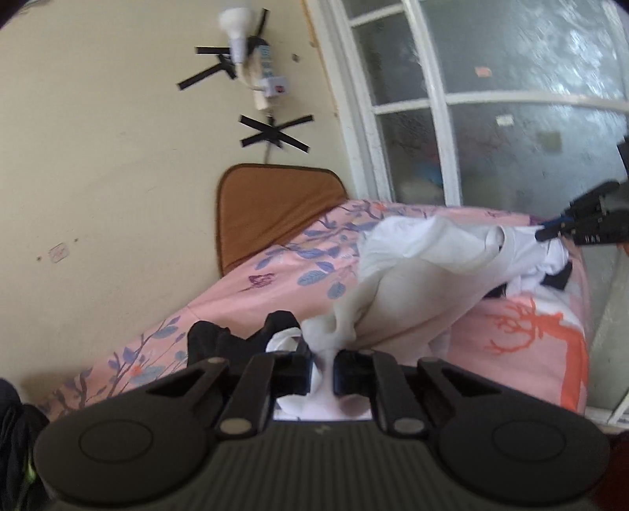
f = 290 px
Compute the depth of point 141,341 in camera coordinates. [m]
Answer: 0.424
Determine whether point 231,103 is positioned farther from the camera than point 244,378. Answer yes or no.
Answer: Yes
Report the depth value at the pink floral bed located at 298,260. [m]
Answer: 0.509
From the camera, how far is point 394,141, in m?
Answer: 0.771
How far is point 170,317 from me, looking through this camera, in m?
Answer: 0.474
In this picture, how far from the camera is point 420,372, in m?
Answer: 0.086
Please report the distance between the lens and point 133,241. [m]
Answer: 0.448
